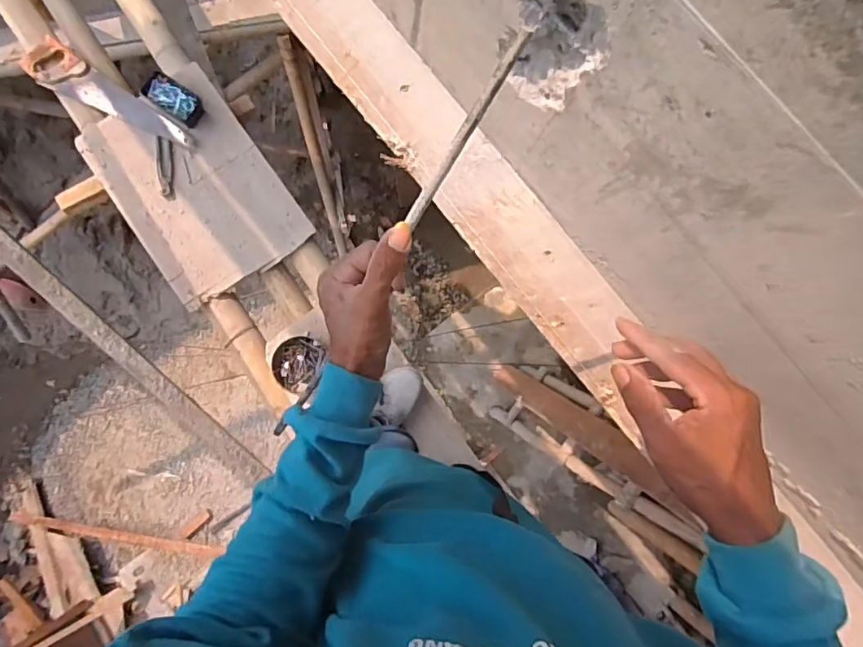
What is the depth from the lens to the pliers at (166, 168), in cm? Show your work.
Edge pixels: (164, 139), (166, 199)
Physical size parallel to the image plane ~ 15.5 cm
Size in the image = sqrt((166 - 164)**2 + (199 - 139)**2) = 60 px
Focal length ~ 540 px
Distance = focal length * physical size / size in the image = 540 * 15.5 / 60 = 139.5 cm
